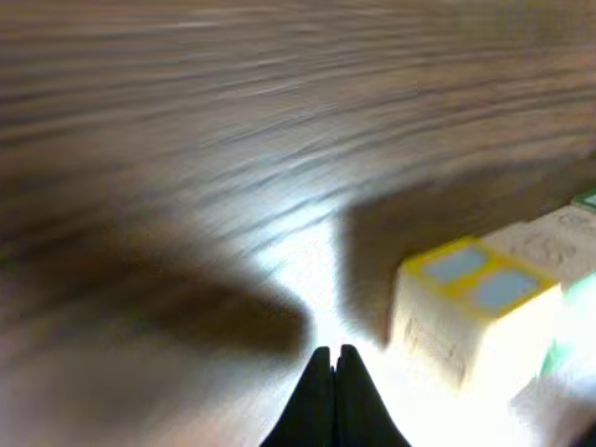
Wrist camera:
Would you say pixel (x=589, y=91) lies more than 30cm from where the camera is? No
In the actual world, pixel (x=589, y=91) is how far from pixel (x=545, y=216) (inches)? My estimate is 1.7in.
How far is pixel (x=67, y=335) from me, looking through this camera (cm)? Roughly 6.8cm.
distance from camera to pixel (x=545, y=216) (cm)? I'd say 13.4cm.
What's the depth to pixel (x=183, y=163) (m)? Pixel (x=183, y=163) sits about 0.067m away.
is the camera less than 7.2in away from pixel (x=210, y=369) Yes
